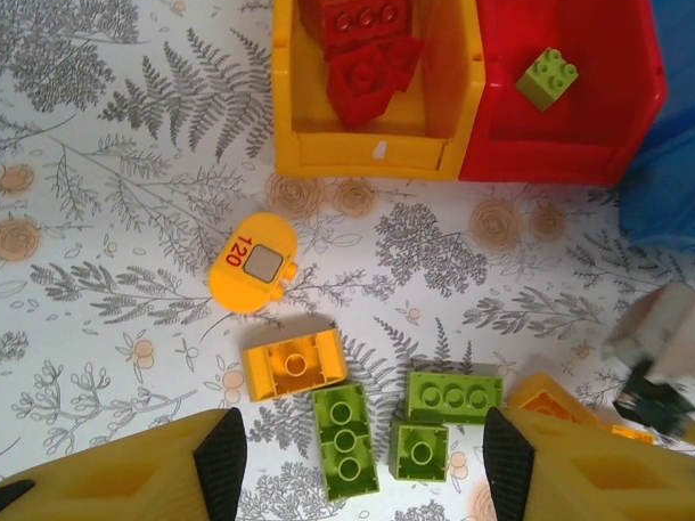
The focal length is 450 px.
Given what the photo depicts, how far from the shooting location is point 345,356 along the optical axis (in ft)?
0.96

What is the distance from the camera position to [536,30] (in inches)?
14.10

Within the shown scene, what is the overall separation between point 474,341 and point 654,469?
0.815ft

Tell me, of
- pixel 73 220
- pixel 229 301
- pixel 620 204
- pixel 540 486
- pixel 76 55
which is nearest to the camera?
pixel 540 486

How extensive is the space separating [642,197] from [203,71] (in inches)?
12.82

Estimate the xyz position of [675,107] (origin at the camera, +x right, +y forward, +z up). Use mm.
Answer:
(215, 285, 100)

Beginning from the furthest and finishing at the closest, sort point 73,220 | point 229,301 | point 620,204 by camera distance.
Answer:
1. point 620,204
2. point 73,220
3. point 229,301

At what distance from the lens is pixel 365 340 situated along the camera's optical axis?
295mm

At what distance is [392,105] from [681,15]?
20.2 centimetres

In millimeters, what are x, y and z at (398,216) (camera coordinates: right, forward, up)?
(36, 315, 31)

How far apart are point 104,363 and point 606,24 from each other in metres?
0.41

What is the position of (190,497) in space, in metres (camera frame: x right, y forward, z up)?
(-0.024, 0.066, -0.036)

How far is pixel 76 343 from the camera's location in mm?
270

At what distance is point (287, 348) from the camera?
0.27 metres

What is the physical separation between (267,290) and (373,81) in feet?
0.49

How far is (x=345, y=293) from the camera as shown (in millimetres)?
299

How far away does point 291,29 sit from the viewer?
0.24 m

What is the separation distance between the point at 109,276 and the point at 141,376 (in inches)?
2.60

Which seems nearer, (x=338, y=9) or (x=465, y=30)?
(x=465, y=30)

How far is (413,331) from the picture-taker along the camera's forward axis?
0.987ft

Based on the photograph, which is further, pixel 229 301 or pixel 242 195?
pixel 242 195

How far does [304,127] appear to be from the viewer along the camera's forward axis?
313mm

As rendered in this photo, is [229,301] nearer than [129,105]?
Yes
